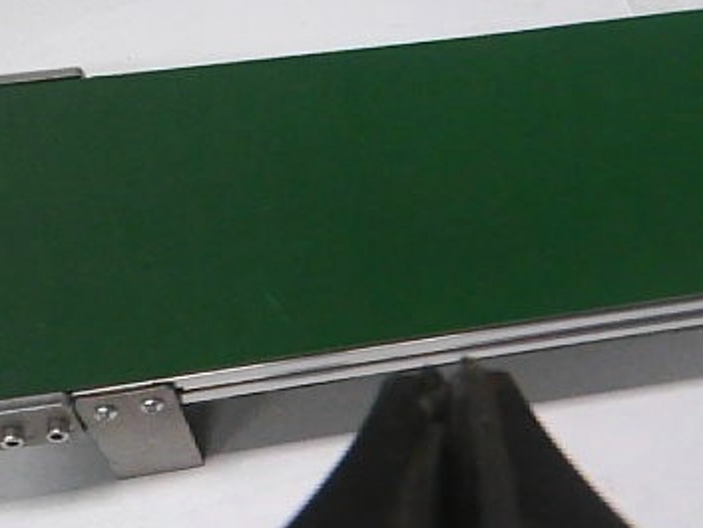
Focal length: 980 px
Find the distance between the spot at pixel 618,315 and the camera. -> That's 35.7 centimeters.
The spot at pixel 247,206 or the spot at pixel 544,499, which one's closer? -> The spot at pixel 544,499 is closer.
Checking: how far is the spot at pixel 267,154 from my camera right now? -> It's about 40.6 centimeters away.
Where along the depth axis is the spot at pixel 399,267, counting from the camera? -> Depth: 37.2 centimeters.
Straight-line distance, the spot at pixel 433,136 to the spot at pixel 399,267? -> approx 6.7 centimeters
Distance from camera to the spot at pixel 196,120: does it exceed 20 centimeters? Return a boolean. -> true
